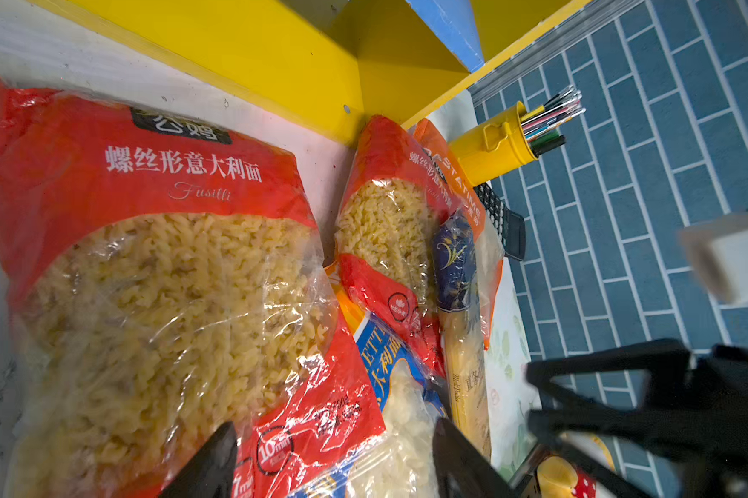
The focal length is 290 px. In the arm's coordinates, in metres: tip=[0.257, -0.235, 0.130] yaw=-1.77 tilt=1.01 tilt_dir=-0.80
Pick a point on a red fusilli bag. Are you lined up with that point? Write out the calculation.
Red fusilli bag: at (165, 252)
Where the gripper would land, going straight down: (244, 411)
Gap right in the image: about -0.044 m
Gap up in the image: about 0.066 m
Image right, in the arm's axes = (cos(yaw), sin(yaw)) = (cos(-1.77), sin(-1.77)) = (-0.198, -0.980)
Image up, in the arm's axes = (-sin(yaw), cos(yaw)) = (0.980, -0.198)
Move = gap right * image right + gap up * image up = -0.044 * (-0.198, -0.980) + 0.066 * (0.980, -0.198) = (0.073, 0.030) m
Target = tip + move = (0.257, -0.235) + (0.073, 0.030) = (0.330, -0.205) m
Length of the move = sqrt(0.073^2 + 0.030^2) = 0.079 m
Lined up (within 0.02 m)? 0.079 >= 0.02, so no
